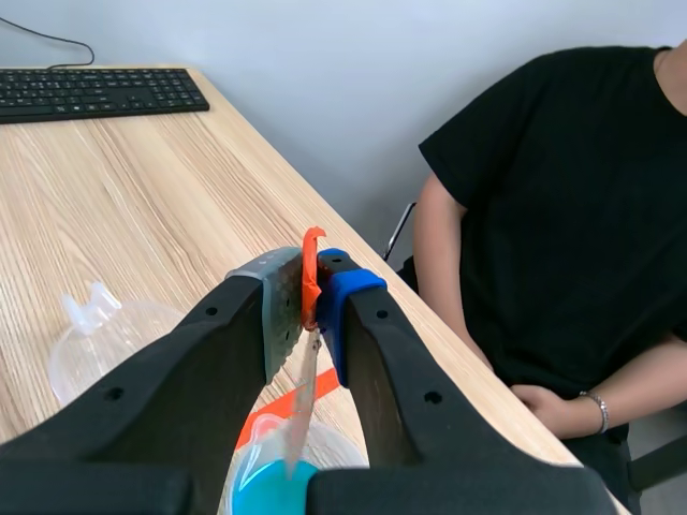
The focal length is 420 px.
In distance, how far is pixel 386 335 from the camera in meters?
0.082

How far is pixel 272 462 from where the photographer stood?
0.313 meters

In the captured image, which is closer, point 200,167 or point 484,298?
point 200,167

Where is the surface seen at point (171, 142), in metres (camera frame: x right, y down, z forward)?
(-0.259, -0.164, 0.603)

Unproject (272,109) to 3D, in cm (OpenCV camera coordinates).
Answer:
(-15.4, -28.6, 82.3)

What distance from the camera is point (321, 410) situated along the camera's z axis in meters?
0.389

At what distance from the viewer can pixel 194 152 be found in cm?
60.3

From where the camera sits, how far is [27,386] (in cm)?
33.1

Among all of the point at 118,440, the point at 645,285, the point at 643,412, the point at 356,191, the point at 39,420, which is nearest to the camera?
the point at 118,440

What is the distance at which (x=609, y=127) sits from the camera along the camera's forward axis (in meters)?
0.541

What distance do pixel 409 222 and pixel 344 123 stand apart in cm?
23.7

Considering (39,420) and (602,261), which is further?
(602,261)

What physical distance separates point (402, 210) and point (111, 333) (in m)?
0.733

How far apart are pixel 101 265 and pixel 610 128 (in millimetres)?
630

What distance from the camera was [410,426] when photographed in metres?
0.060

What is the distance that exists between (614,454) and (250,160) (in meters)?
0.713

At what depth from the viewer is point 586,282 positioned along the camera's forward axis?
584mm

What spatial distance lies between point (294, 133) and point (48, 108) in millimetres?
419

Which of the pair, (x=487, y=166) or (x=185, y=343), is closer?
(x=185, y=343)

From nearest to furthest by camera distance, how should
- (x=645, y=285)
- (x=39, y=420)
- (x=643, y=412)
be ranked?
(x=39, y=420) → (x=645, y=285) → (x=643, y=412)

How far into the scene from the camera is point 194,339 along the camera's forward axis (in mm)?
75

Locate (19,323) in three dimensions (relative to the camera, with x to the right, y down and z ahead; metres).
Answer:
(-0.291, 0.060, 0.365)

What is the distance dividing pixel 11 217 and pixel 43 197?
4.0cm
